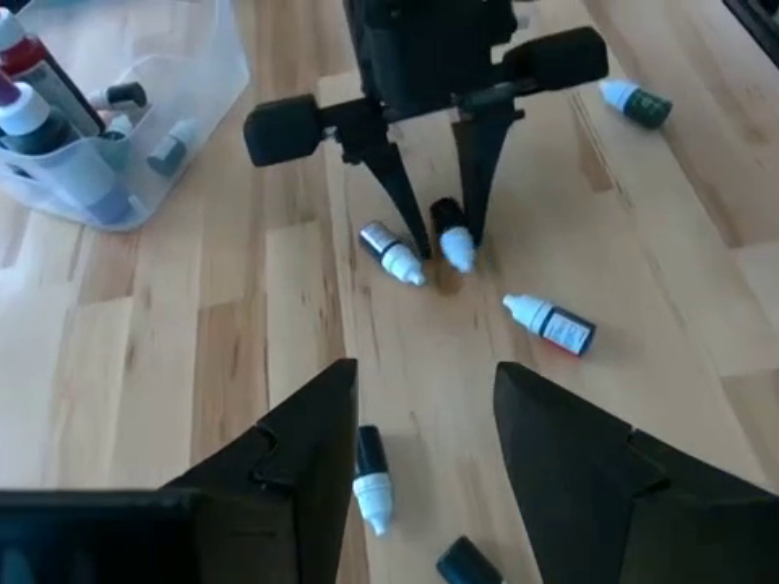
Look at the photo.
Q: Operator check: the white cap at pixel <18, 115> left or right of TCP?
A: left
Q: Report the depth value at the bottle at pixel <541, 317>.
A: 27.3 centimetres
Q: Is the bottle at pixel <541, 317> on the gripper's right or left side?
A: right
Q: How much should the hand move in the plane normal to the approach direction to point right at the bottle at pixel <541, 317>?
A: 6.9 centimetres right / 4.8 centimetres down
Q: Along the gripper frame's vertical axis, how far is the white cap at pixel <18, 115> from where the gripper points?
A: 5.1 centimetres up
